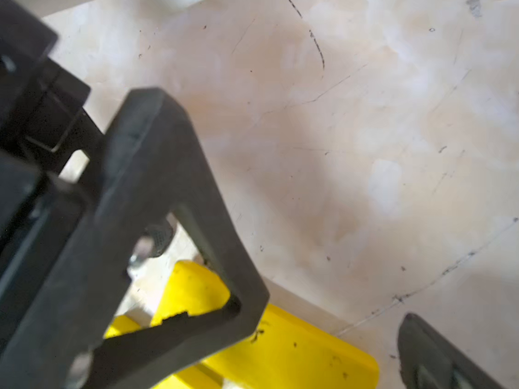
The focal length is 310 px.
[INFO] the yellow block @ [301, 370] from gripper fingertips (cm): 4.0
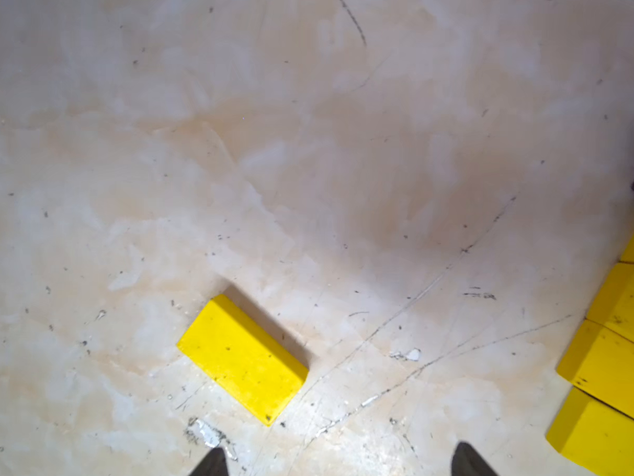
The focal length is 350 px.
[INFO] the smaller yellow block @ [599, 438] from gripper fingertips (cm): 15.5
